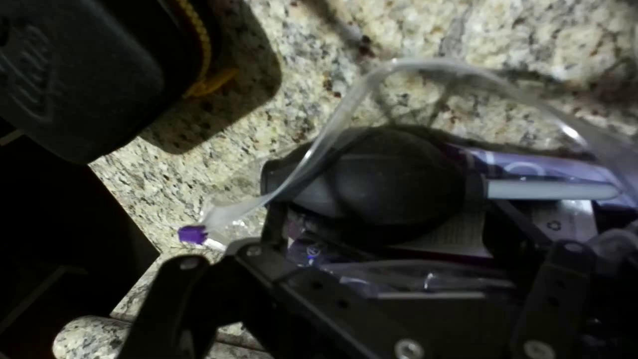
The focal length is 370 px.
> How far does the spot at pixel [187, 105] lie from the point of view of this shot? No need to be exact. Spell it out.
Twenty-three centimetres
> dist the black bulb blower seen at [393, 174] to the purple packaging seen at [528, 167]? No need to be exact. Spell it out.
Six centimetres
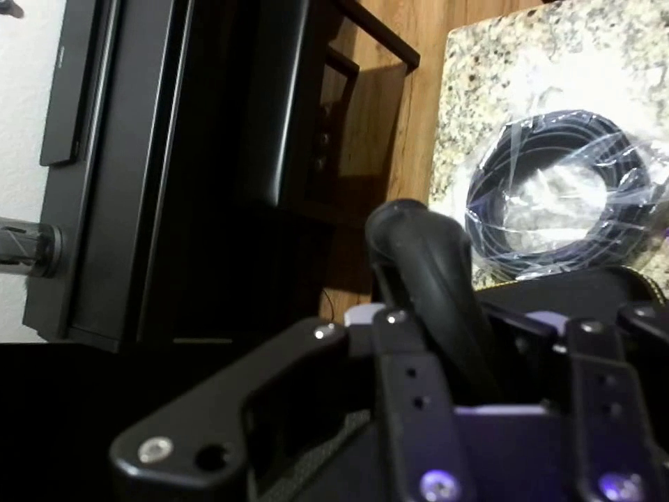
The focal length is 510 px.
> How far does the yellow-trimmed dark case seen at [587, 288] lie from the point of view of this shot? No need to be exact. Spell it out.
Thirty-four centimetres
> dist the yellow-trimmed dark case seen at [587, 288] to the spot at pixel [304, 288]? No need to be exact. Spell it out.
One hundred forty-five centimetres
